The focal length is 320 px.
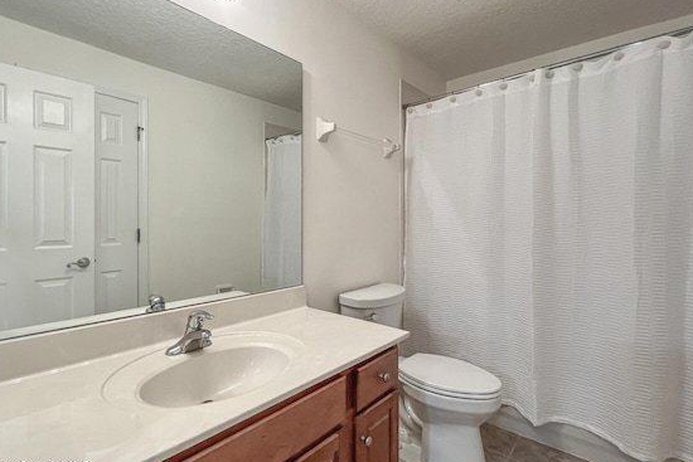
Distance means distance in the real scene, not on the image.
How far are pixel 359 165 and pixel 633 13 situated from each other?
1.71m

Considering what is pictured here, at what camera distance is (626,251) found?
1527 millimetres

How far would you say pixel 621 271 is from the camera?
1.54 metres

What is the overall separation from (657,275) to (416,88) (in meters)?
1.66

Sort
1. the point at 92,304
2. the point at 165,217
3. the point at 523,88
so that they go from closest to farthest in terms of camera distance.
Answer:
the point at 92,304, the point at 165,217, the point at 523,88

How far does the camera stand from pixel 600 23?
1.91m

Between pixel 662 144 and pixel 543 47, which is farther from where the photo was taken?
pixel 543 47

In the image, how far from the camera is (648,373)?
1.47 metres

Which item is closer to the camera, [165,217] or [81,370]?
[81,370]

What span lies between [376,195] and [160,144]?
122 centimetres

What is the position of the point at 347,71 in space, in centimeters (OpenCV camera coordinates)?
(0, -86, 168)

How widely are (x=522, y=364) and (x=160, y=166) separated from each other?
1959mm

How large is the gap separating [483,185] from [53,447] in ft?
6.50

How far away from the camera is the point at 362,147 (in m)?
1.81

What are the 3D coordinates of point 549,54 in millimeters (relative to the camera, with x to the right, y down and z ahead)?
(1391, -1220, 2265)

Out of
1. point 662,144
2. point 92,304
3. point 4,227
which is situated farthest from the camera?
point 662,144

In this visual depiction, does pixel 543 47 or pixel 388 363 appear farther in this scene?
pixel 543 47

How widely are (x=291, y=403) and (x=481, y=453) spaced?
1.20 meters

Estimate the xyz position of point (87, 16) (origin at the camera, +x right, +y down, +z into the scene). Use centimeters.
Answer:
(-75, -62, 85)

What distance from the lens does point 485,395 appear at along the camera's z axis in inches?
54.8

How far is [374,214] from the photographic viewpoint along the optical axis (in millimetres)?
1931

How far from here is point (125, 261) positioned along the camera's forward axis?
37.1 inches

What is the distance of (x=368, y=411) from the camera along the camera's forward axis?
1012 millimetres
